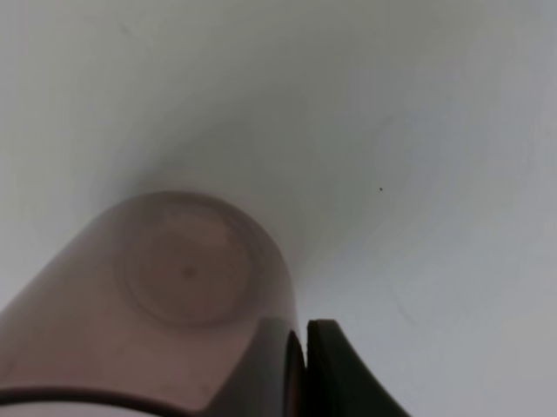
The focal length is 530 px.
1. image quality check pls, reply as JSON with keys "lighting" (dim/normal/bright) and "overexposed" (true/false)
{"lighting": "dim", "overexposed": false}
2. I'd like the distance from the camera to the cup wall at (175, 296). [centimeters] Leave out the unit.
16.8
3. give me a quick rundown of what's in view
A dull pinkish-brown, cup-like object fills the lower left, against a plain pale grey surface. Dark gripper fingers poke in at the bottom edge. Apart from a tiny dark speck, the rest of the surface looks empty.
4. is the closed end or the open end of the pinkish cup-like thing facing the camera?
The closed end is facing the camera.
